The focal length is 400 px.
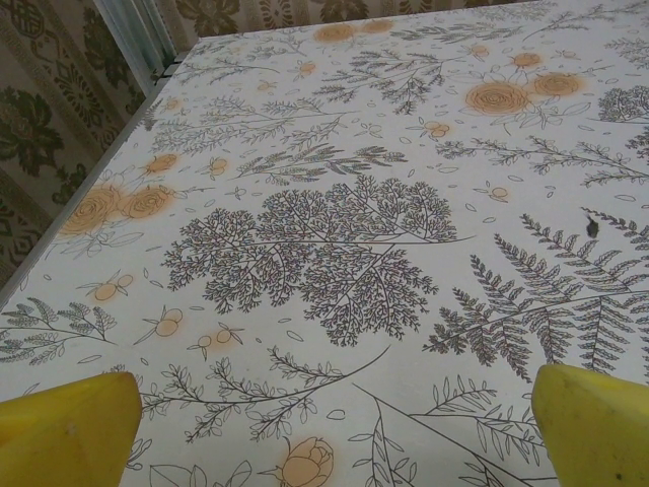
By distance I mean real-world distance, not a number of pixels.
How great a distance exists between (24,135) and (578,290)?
1.287 feet

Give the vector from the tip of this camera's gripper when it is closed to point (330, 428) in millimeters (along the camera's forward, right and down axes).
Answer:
(54, -1, 35)

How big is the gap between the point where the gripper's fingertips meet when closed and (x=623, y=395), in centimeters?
5.7

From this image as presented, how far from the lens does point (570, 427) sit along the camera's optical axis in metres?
0.079

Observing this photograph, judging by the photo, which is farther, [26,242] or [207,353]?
[26,242]

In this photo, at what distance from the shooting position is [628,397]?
0.237 feet

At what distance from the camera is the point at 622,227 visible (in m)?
0.184

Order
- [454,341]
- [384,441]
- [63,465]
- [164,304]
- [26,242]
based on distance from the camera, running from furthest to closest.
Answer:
[26,242], [164,304], [454,341], [384,441], [63,465]

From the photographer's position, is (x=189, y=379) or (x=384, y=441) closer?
(x=384, y=441)

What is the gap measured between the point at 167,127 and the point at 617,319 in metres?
0.310

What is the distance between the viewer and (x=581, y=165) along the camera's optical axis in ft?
0.702

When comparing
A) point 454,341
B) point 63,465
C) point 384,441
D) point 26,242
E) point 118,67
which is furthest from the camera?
point 118,67

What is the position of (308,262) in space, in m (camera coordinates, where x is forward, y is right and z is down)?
(0.200, -0.010, 0.009)

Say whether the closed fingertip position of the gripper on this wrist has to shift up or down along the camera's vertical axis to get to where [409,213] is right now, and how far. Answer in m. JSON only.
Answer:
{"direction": "up", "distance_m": 0.051}

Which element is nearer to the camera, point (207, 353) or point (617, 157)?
point (207, 353)

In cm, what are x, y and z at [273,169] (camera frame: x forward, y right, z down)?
(25.3, -3.5, -4.7)

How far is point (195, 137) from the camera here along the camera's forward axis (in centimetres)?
29.2

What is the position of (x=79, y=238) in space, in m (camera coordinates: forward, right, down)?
(0.239, -0.152, -0.003)

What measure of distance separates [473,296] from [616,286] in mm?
59

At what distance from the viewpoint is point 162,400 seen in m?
0.165

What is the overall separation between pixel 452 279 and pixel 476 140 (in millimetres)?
105

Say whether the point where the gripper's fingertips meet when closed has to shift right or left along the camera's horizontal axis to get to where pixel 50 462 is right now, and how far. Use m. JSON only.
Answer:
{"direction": "left", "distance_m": 0.050}

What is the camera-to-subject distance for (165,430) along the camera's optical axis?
0.512ft

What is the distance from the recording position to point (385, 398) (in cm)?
15.2

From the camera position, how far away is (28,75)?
31.6 cm

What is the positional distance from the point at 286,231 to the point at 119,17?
344 millimetres

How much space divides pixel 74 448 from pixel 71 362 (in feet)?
0.436
